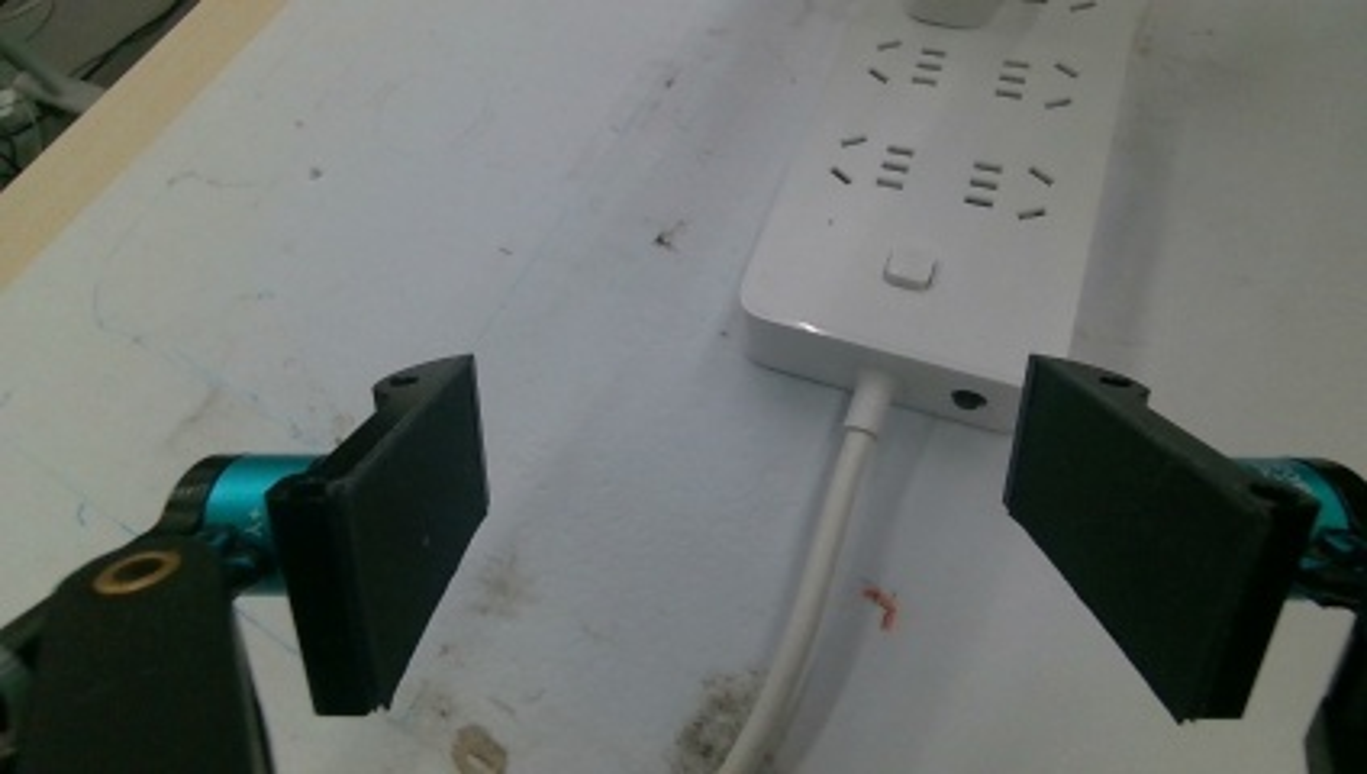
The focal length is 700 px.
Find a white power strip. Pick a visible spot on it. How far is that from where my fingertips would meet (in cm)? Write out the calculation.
Where the fingertips would meet: at (743, 433), depth ~ 11.4 cm
White power strip: at (917, 266), depth ~ 18.7 cm
Ahead = object depth - fingertip depth = 18.7 - 11.4 = 7.3 cm
Right of the fingertips ~ 5.3 cm
Down from the fingertips ~ -4.0 cm
Straight-line distance = sqrt(ahead**2 + right**2 + down**2) = sqrt(7.3**2 + 5.3**2 + (-4.0)**2) = 9.9 cm
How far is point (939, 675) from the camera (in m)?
0.17
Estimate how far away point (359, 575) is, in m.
0.07
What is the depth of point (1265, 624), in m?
0.07
